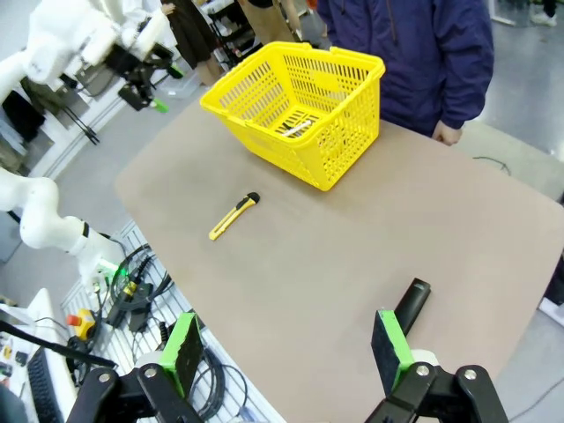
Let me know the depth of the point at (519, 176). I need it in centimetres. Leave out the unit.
139.3

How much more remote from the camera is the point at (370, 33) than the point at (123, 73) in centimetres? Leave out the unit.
21.3

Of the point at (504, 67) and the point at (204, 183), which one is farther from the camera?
point at (504, 67)

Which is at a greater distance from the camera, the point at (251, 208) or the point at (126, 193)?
point at (126, 193)

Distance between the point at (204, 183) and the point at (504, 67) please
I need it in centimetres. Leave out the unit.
238.7

